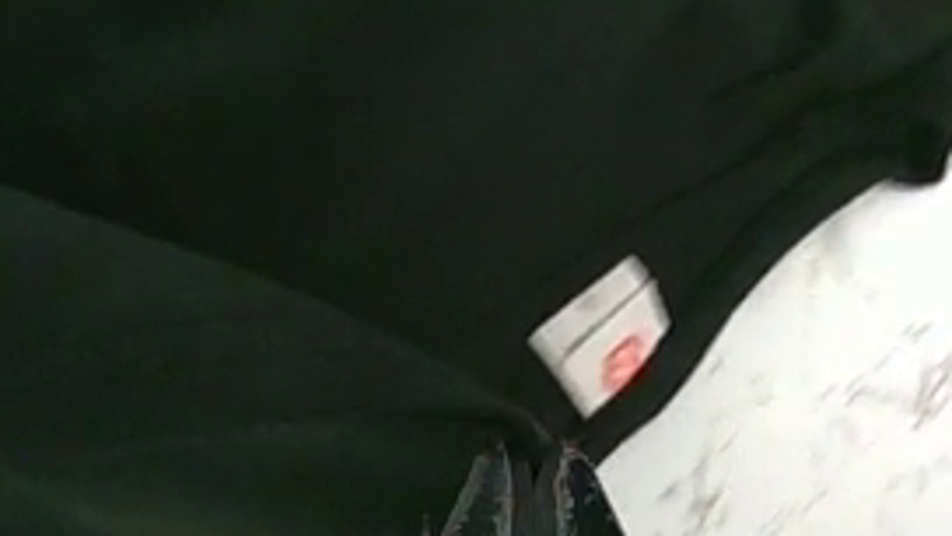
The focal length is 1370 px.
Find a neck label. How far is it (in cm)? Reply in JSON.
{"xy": [603, 331], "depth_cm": 32.8}
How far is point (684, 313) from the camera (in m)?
0.34
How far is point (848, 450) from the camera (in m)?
0.37
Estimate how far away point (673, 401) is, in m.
0.34
